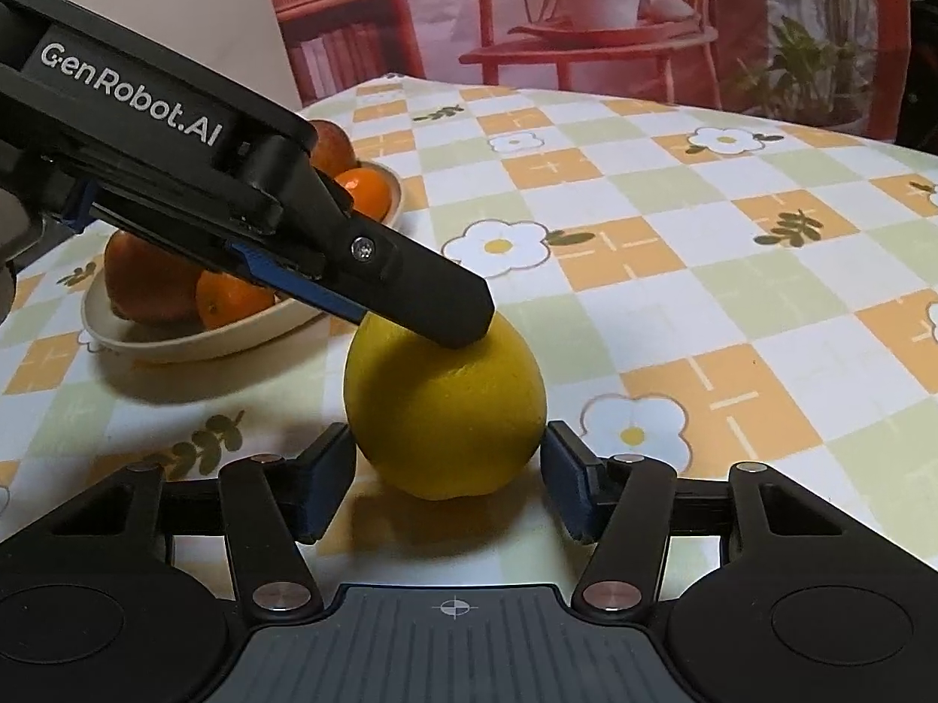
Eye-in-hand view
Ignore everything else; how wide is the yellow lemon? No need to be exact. The yellow lemon: about 0.05 m.
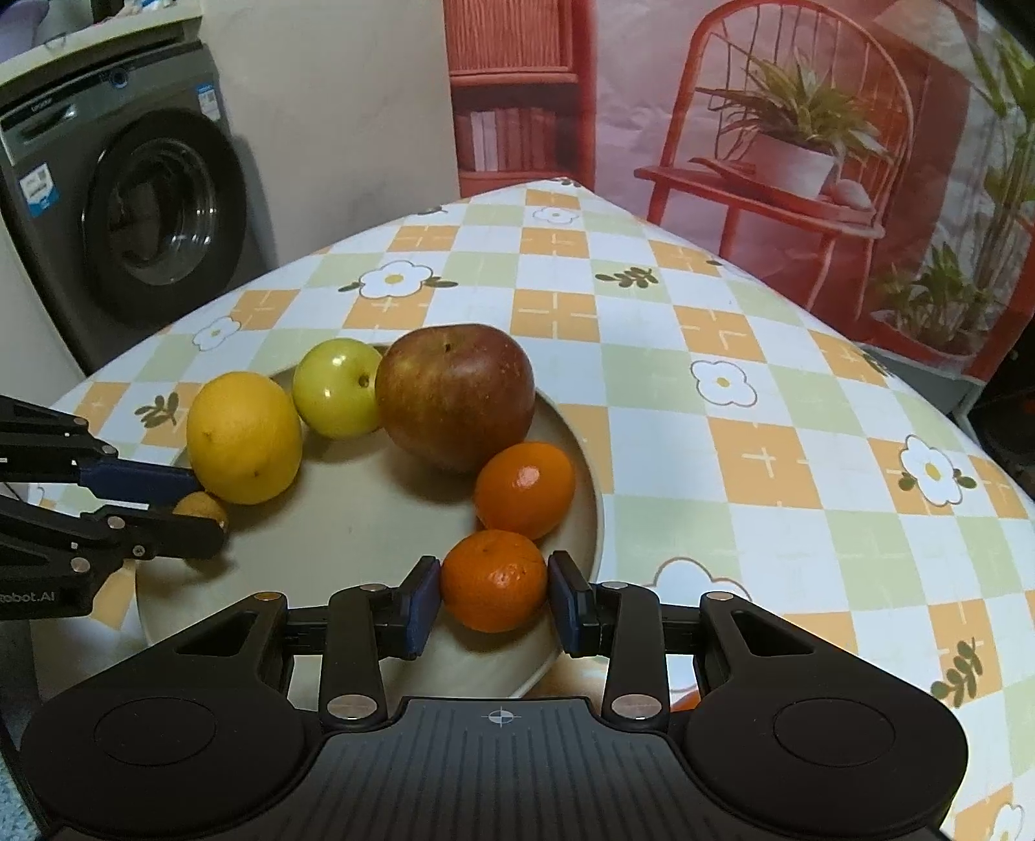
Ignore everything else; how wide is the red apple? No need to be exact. The red apple: about 0.06 m.
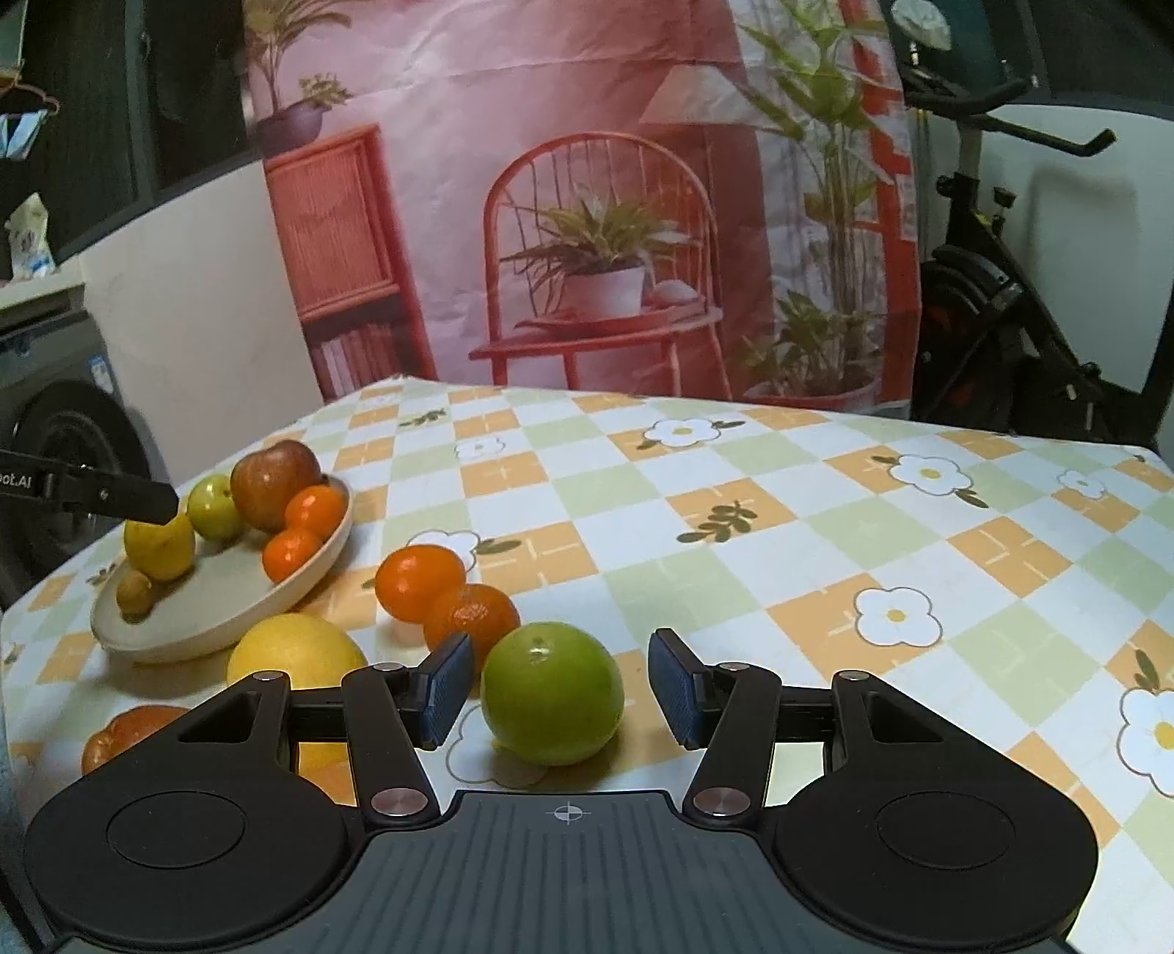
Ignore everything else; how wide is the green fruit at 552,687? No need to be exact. The green fruit at 552,687: about 0.04 m.
